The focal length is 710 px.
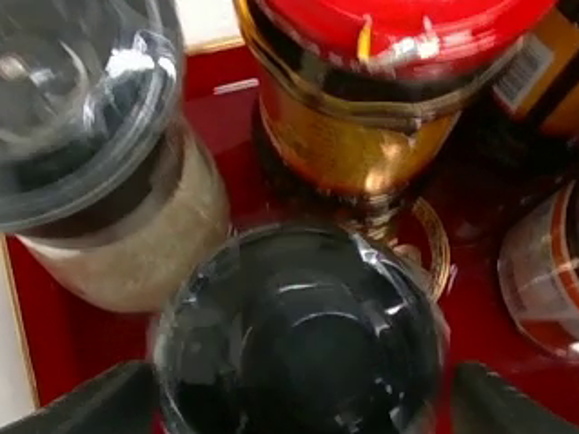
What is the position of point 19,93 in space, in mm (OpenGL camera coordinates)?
(-44, 20, -121)

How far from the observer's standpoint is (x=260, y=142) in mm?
237

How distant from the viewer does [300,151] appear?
0.194 m

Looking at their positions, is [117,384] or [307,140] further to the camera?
[307,140]

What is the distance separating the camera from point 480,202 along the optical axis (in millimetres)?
257

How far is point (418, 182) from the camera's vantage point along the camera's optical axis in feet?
0.733

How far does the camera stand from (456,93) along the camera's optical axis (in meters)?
0.142

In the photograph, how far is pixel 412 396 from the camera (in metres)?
0.134

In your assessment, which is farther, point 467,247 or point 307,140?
point 467,247

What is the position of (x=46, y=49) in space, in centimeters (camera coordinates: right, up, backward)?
(-4.0, 2.7, -12.3)

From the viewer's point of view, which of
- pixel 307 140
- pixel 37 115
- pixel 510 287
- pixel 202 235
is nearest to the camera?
pixel 37 115

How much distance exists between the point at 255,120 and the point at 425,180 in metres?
0.060

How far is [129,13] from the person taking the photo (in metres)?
0.125

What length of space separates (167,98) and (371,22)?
0.037 meters

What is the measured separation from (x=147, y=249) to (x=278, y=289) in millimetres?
57

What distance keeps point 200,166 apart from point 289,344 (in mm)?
73

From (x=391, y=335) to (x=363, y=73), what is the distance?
0.160 feet

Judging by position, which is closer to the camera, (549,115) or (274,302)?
(274,302)

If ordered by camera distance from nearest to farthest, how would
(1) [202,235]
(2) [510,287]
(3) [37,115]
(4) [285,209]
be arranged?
(3) [37,115] < (1) [202,235] < (2) [510,287] < (4) [285,209]

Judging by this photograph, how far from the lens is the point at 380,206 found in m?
0.226

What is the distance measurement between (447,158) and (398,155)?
8.5cm

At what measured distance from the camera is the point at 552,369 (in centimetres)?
24.2

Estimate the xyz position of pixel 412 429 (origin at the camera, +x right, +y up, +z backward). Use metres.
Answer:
(0.024, -0.041, -0.134)
